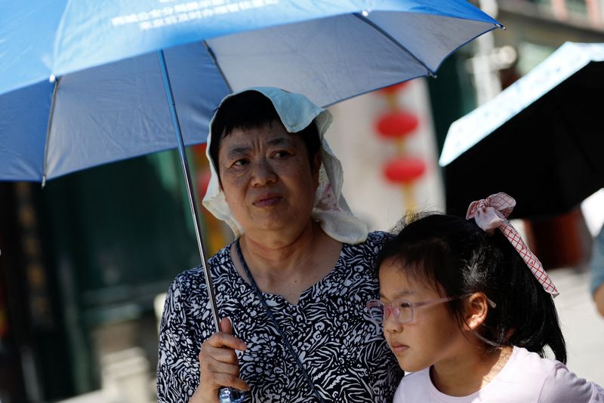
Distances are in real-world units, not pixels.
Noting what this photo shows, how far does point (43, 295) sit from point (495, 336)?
5.52 metres

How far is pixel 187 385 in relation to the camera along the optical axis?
2691mm

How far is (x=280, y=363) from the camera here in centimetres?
264

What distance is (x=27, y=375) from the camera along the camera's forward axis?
7.07m

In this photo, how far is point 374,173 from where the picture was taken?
37.0 ft

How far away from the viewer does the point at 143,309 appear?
25.5 ft

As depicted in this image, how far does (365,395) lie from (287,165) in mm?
763

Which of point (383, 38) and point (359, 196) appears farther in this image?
point (359, 196)

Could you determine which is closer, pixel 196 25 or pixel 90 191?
pixel 196 25

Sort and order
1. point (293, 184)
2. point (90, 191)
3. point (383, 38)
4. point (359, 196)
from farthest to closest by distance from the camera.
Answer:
point (359, 196), point (90, 191), point (383, 38), point (293, 184)

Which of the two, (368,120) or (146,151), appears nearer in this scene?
(146,151)

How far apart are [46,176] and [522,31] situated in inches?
477

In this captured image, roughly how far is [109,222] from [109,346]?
1121 millimetres

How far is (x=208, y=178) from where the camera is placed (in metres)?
8.19

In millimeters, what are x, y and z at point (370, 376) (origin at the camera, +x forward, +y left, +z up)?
(2607, -212, -542)

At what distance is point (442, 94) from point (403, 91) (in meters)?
1.84

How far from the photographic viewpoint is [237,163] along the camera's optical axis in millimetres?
2736

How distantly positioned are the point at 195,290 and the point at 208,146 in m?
0.49

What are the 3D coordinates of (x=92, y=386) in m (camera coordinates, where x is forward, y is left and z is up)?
(7.43, 1.85, -1.63)

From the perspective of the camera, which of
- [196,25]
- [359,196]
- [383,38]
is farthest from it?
[359,196]

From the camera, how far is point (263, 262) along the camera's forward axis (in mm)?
2859

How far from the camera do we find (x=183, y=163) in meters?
2.77

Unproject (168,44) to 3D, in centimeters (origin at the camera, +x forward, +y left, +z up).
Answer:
(200, 32, 37)
